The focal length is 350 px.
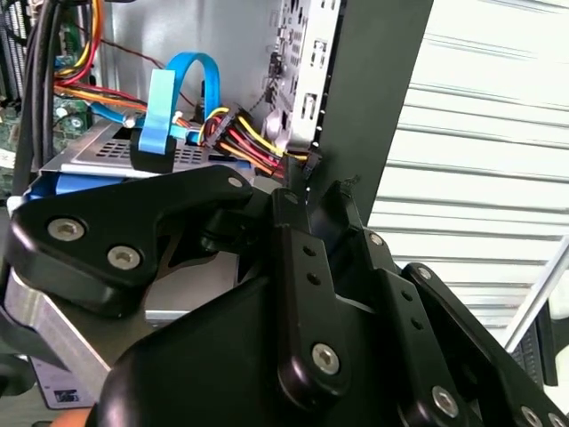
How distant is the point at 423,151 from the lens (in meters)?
0.363

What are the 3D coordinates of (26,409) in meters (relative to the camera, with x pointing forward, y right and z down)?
(0.463, -0.342, 0.263)

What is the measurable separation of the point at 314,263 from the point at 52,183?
0.503 feet

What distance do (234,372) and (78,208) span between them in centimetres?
4.7

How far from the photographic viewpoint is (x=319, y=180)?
17.0cm

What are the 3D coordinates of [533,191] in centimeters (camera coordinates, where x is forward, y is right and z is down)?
(40.9, 29.4, -2.3)

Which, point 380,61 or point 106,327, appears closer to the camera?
point 106,327

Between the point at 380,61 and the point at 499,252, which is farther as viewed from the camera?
the point at 499,252

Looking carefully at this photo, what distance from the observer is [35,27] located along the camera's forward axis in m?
0.206

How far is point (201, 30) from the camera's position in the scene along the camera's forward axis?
28.3 centimetres

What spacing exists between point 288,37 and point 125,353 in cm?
23.8

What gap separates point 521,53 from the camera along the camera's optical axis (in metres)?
0.324

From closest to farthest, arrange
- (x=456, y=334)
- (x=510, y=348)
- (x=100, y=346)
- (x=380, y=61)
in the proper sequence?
(x=100, y=346), (x=456, y=334), (x=380, y=61), (x=510, y=348)

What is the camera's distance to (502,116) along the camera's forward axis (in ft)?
1.165

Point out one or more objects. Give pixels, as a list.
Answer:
- blue ribbon cable [182,76]

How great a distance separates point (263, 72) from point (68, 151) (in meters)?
0.174

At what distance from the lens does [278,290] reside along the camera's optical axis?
0.080 metres

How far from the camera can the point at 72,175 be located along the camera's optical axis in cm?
17.8
